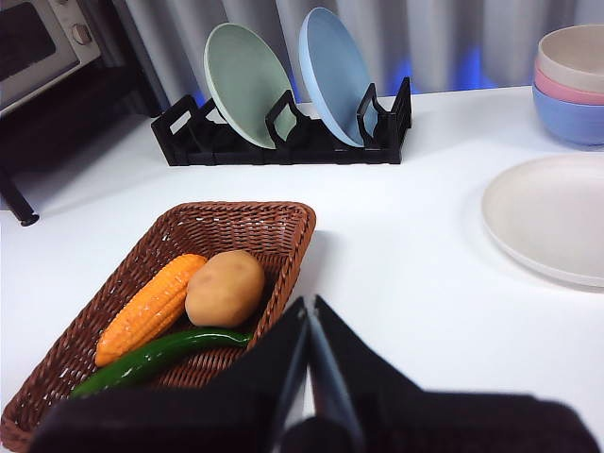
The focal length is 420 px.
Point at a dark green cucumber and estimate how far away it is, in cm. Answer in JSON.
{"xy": [156, 359], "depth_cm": 36.5}
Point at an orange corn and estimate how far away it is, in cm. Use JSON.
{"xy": [152, 306], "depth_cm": 39.8}
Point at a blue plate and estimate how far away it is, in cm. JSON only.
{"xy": [332, 76], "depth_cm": 61.5}
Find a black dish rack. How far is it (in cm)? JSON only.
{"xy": [283, 154], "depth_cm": 65.8}
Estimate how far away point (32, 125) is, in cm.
68.9
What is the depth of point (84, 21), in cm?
83.3
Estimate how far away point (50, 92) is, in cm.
81.0
